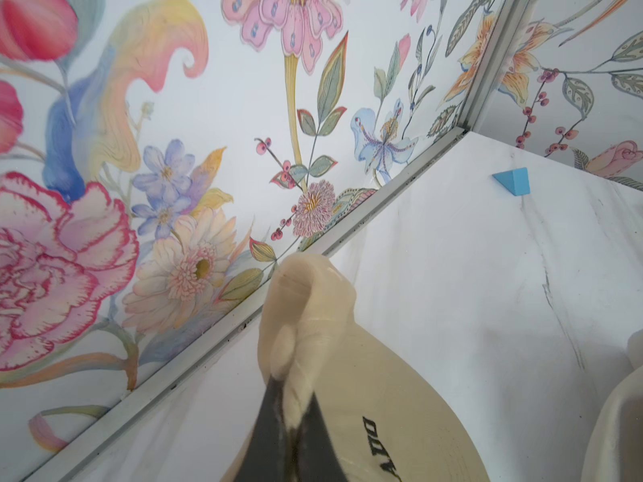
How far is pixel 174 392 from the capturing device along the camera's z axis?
0.26 meters

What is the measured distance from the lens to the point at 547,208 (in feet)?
1.49

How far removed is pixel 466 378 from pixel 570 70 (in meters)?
0.55

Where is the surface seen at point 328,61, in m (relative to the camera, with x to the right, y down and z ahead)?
(0.006, -0.174, 0.279)

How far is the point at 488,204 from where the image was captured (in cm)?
45.7

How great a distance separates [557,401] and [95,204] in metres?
0.42

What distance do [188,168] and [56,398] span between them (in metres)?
0.22

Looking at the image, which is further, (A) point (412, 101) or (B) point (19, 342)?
(A) point (412, 101)

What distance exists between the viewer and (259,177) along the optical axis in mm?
279

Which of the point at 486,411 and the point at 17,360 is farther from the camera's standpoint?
the point at 486,411

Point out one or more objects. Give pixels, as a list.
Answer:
- back wall rail (328, 250)

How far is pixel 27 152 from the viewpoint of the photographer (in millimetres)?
130

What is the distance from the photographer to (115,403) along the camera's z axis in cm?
26.2

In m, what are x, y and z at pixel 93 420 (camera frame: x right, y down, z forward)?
(-0.230, 0.170, 0.252)

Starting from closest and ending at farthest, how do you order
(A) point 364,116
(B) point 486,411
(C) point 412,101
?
1. (B) point 486,411
2. (A) point 364,116
3. (C) point 412,101

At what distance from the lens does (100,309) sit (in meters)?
0.20

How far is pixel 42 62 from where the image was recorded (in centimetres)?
11.9

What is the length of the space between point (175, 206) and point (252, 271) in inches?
5.58
